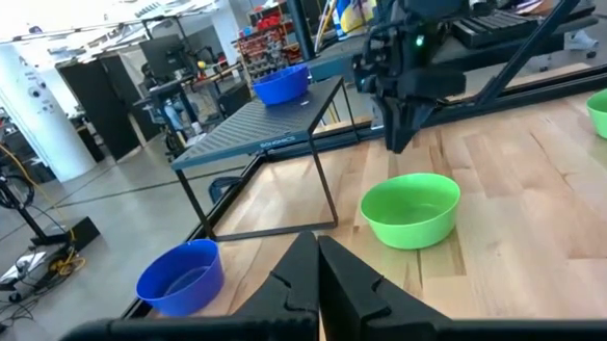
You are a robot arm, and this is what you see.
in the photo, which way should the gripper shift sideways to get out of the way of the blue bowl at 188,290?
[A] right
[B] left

A

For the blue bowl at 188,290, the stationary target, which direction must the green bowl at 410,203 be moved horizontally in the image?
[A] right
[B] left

B

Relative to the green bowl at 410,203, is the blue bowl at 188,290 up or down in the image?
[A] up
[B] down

B

